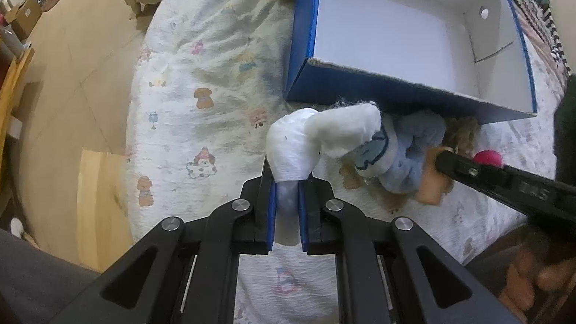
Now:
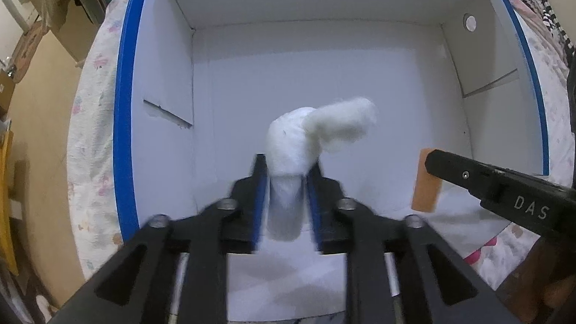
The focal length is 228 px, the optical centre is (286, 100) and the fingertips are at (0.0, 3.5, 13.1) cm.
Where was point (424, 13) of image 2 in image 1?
out of view
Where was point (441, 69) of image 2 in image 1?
[460, 39]
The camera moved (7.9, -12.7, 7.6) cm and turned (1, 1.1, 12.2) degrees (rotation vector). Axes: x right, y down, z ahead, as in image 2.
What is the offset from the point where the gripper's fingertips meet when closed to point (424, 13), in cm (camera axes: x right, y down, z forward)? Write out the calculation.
In image 1: out of view, so can't triangulate
Estimated depth ≈ 23.3 cm
Right of the camera ≈ 17.3 cm
Down from the camera ≈ -10.9 cm
From the fingertips = (right, down, depth) − fingertips = (17.3, -10.9, 23.3) − (0.0, 3.5, 13.1) = (17.3, -14.4, 10.2) cm
If I closed now, would that point be between the fingertips? no
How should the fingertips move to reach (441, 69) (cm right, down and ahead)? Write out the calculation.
In image 1: (460, 39)
Lens distortion: too large to triangulate
Estimated depth ≈ 23.9 cm
Right of the camera ≈ 19.7 cm
Down from the camera ≈ -4.0 cm
From the fingertips = (right, down, depth) − fingertips = (19.7, -4.0, 23.9) − (0.0, 3.5, 13.1) = (19.7, -7.5, 10.8) cm
If I closed now, would that point be between the fingertips? no
